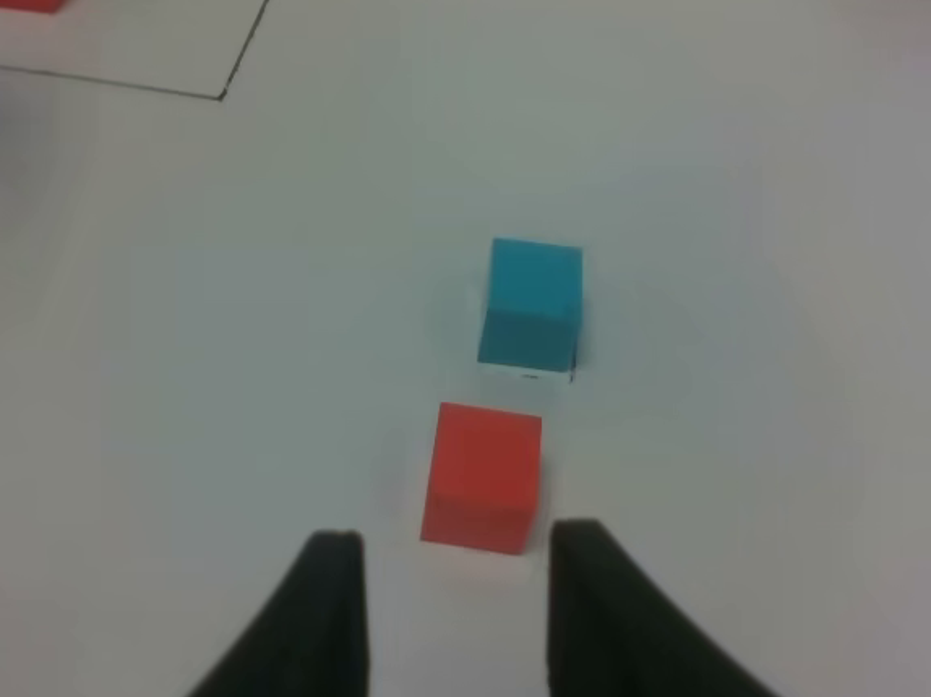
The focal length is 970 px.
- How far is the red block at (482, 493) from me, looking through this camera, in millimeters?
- 342 mm
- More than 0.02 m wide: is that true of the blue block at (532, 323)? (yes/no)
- Yes
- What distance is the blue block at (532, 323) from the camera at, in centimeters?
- 40.1 cm
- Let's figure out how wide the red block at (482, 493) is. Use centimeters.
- 3.8 cm
